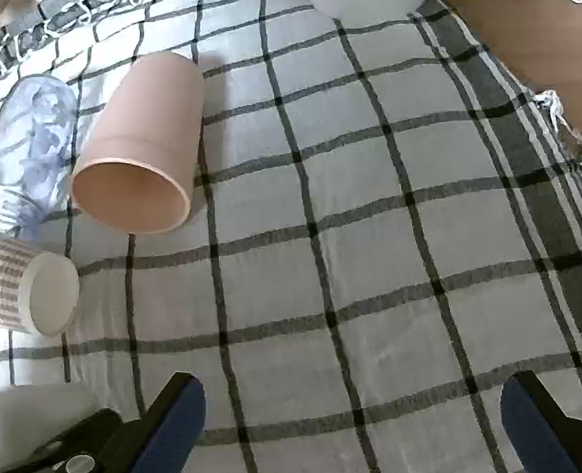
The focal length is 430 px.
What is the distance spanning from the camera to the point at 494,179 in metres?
0.23

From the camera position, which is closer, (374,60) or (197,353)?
(197,353)

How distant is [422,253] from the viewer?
0.22m

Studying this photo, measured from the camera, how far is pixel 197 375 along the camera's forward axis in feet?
0.72

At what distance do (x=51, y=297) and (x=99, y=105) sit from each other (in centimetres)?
18.6

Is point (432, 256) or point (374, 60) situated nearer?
point (432, 256)

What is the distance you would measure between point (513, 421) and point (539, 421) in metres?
0.01

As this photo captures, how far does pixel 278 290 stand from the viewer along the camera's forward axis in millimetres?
229

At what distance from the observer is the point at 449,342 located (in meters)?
0.20

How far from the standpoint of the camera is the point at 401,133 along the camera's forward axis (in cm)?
25.5

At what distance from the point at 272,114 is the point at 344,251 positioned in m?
0.12

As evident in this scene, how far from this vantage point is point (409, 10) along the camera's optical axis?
30.4 centimetres

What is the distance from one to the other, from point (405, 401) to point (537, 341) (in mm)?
75

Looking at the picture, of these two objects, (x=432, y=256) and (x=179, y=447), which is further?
(x=432, y=256)

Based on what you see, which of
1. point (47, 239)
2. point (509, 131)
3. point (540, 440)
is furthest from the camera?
point (47, 239)

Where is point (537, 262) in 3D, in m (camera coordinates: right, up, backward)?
(0.132, -0.013, -0.202)

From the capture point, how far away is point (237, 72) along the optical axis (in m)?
0.31

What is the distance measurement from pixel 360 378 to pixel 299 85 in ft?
0.66

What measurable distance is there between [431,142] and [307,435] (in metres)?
0.18

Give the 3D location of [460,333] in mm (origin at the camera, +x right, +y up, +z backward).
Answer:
(84, -48, -197)

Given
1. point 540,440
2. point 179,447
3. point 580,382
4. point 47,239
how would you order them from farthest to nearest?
point 47,239 → point 580,382 → point 179,447 → point 540,440

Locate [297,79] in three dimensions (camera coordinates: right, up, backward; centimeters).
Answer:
(0.3, 11.3, -29.5)

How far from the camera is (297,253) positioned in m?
0.24
